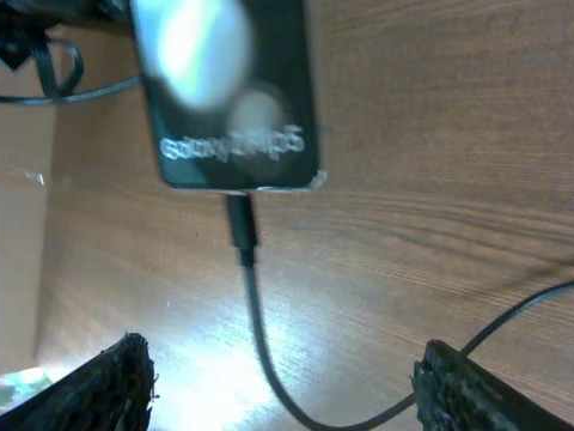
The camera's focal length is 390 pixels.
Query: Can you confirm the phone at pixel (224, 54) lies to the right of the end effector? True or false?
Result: False.
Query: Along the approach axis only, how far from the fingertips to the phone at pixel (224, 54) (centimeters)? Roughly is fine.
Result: 4 centimeters.
